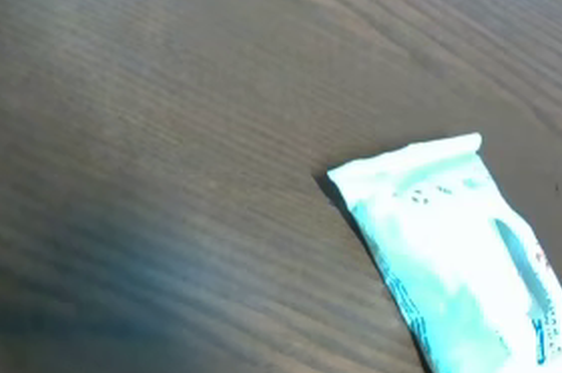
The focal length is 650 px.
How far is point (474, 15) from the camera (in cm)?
35.0
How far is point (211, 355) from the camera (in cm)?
22.1
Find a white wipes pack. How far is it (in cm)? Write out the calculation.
Location: (470, 279)
Edge pixels: (406, 319), (542, 250)
Size in pixels = √((542 - 406)² + (319 - 250)²) = 153 px
Actual size ≈ 6.0 cm
Depth = focal length · actual size / size in pixels = 650 · 6.0 / 153 = 25.5 cm
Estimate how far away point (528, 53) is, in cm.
35.8
